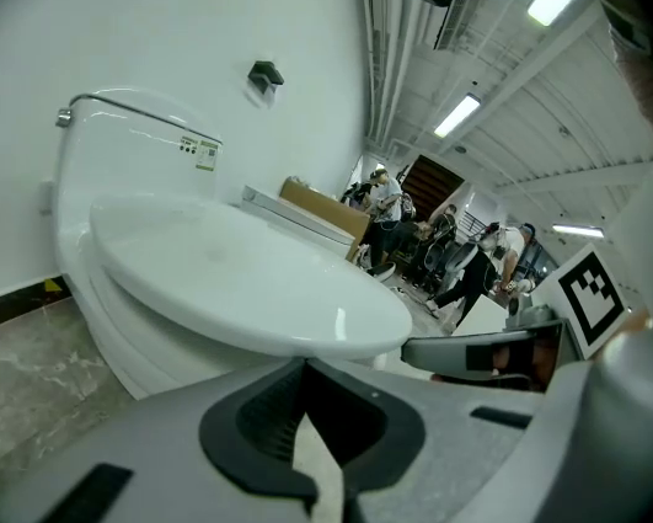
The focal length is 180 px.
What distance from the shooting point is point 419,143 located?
11.677ft

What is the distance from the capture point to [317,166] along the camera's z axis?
2148mm

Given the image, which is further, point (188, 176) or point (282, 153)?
point (282, 153)

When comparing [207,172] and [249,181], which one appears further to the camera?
[249,181]

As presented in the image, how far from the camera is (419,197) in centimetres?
476.6

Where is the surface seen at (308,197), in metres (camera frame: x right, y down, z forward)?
(-0.155, -0.562, 1.569)

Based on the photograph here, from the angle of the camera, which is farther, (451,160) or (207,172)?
(451,160)

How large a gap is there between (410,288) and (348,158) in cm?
274.4

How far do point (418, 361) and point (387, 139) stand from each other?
4927mm

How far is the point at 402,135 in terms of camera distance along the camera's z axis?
359.5cm

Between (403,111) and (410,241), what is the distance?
2580 mm

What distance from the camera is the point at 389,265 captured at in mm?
1990

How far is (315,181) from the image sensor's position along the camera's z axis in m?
2.340

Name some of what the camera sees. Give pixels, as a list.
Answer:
- white wall [160, 32]
- tank [135, 143]

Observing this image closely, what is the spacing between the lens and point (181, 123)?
0.928ft

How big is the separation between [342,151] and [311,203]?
1.886 m

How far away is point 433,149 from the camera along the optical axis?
3.538 meters

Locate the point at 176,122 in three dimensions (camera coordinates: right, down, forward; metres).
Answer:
(-0.317, -0.311, 0.271)
